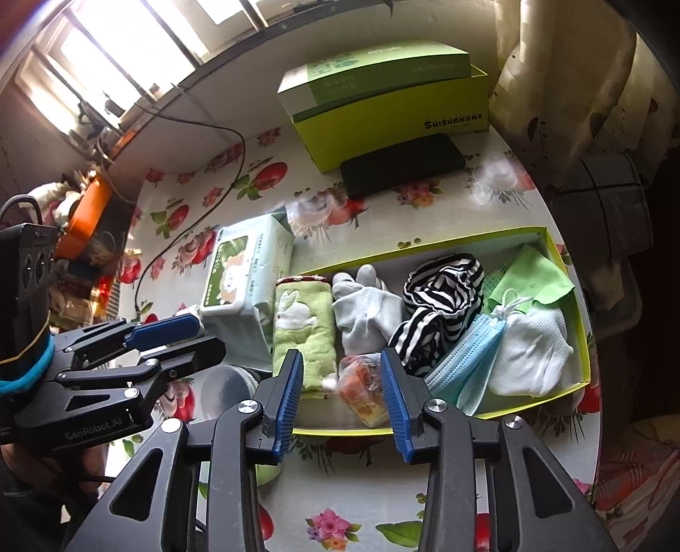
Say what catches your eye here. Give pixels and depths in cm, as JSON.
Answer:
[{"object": "green cloth", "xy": [538, 276], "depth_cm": 19.7}, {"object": "small plastic bag", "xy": [361, 389], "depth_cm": 19.2}, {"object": "blue mask", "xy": [468, 361], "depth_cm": 16.9}, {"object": "striped cloth", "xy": [442, 314], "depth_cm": 17.6}, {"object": "tray", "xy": [548, 242], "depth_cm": 18.8}]

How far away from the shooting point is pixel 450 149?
29.0 centimetres

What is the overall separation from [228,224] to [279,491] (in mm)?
392

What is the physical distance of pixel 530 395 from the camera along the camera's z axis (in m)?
0.149

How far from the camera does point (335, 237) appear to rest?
0.308 m

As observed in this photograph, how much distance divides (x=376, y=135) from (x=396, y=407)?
0.339 meters

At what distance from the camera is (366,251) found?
0.939 feet

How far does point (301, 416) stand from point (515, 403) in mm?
198

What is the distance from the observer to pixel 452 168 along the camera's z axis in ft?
0.934

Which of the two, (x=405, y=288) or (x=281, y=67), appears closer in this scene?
(x=405, y=288)

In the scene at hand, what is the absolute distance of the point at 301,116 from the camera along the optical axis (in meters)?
0.273

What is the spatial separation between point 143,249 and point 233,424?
0.589 metres

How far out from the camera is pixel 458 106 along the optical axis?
0.265 meters

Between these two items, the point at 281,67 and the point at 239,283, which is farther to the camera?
the point at 281,67

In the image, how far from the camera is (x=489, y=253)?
22.4 cm

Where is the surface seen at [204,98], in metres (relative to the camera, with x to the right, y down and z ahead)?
(-0.266, -0.375, 0.361)

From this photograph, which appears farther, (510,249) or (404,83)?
(404,83)

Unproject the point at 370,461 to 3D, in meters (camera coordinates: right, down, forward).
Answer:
(0.029, 0.160, 0.202)
